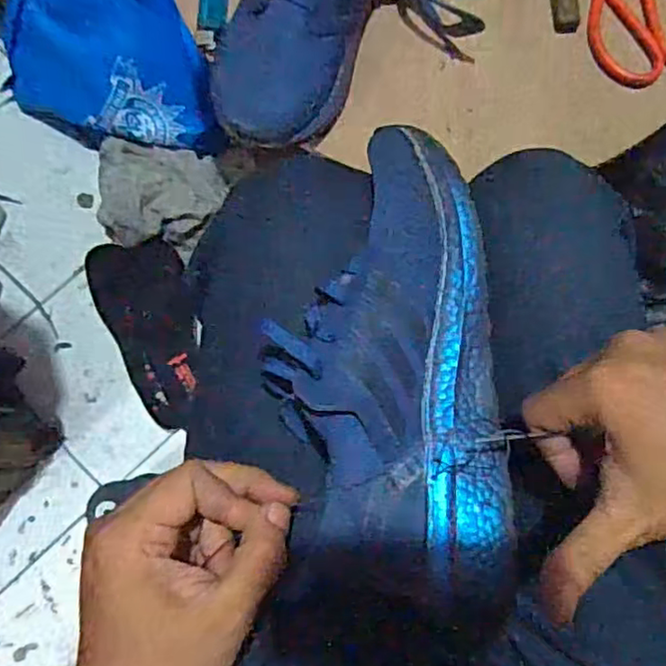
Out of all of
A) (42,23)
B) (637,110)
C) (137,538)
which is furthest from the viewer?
(42,23)

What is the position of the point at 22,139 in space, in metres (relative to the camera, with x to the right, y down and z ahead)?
(-0.420, -0.262, 0.967)

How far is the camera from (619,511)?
24.6 centimetres

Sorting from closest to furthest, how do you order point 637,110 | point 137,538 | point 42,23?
point 137,538
point 637,110
point 42,23

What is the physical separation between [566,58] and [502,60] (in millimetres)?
58

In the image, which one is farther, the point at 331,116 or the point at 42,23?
the point at 42,23

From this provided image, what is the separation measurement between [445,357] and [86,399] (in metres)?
0.68

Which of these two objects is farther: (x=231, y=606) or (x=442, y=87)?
(x=442, y=87)

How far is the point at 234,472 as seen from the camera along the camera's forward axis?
0.33m

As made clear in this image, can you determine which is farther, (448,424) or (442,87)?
(442,87)

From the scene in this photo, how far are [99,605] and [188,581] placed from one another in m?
0.04

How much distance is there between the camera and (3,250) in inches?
36.58

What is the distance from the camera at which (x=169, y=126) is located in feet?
2.83

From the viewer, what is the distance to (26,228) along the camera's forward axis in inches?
37.15

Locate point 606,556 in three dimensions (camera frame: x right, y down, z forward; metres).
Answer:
(0.114, 0.093, 0.240)

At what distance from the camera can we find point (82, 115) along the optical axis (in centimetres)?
88.2

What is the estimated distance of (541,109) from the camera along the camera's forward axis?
0.55m

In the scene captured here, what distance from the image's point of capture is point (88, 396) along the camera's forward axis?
2.909 ft

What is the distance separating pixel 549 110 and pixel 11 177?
75.2 centimetres

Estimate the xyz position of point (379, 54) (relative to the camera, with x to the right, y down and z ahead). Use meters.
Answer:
(0.046, -0.240, 0.570)

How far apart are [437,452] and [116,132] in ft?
2.33

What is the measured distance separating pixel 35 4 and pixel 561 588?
89.0 cm

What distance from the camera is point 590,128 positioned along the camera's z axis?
1.769 feet
